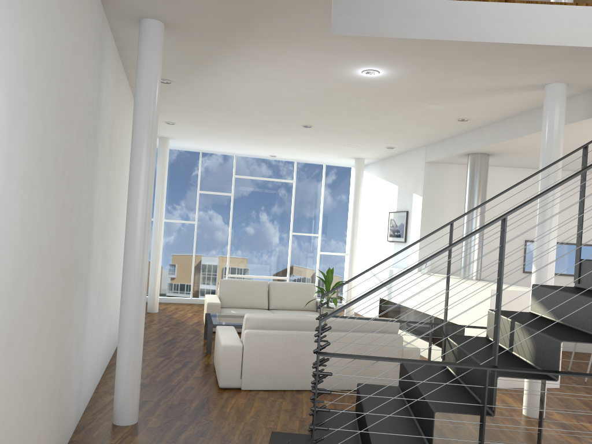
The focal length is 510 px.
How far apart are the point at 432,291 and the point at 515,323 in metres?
2.76

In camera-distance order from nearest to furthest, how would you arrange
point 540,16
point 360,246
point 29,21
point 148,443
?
point 29,21 → point 148,443 → point 540,16 → point 360,246

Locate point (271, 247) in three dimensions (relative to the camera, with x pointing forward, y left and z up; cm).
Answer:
(844, 40, -20)

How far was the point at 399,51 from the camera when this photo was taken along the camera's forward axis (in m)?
3.26

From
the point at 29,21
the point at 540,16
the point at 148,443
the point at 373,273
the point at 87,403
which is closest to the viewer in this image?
the point at 29,21

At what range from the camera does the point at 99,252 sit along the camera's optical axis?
3411mm

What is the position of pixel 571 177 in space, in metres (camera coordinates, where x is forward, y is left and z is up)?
(2.11, -1.13, 0.24)

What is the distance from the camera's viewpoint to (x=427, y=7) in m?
3.04

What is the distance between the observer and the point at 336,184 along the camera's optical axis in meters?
8.68

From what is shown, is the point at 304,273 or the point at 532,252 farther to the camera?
the point at 304,273

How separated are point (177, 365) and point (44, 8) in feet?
10.8

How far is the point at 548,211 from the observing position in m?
3.66

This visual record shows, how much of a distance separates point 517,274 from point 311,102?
3.50m

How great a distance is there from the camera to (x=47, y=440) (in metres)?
2.24

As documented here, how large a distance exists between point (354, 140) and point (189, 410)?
4.04m

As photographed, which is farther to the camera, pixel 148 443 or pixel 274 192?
pixel 274 192

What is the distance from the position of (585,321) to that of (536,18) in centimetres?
179

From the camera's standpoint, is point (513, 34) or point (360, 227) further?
point (360, 227)

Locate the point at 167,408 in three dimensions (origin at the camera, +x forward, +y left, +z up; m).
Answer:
(3.36, 0.84, -1.13)

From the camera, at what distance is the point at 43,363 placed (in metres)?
2.08

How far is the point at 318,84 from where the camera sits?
410 cm

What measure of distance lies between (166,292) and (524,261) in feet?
17.0

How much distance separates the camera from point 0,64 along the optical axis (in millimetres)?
1383
